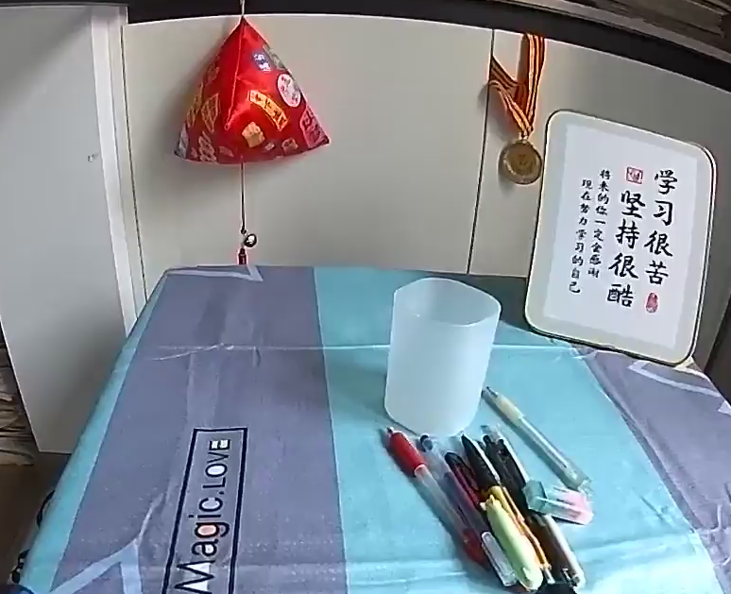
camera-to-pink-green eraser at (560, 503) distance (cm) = 34.5
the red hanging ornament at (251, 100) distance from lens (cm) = 66.6
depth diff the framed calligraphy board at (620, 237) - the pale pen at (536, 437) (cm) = 14.7
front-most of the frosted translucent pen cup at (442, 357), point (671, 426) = frosted translucent pen cup at (442, 357)
